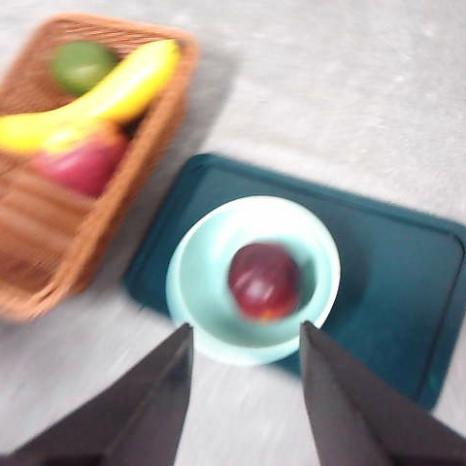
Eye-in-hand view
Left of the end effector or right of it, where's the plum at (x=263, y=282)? right
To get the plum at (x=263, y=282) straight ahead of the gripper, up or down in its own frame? down
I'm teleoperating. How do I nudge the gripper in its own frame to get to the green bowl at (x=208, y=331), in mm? left: 27; down: 108; forward: 162
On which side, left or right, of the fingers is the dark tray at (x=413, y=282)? right
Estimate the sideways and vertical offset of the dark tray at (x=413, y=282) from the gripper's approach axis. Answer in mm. right: 129; down: 86
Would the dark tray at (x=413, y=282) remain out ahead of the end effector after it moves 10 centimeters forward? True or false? True
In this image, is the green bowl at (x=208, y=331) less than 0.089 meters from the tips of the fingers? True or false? False
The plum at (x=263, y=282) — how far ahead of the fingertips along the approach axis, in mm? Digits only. 167
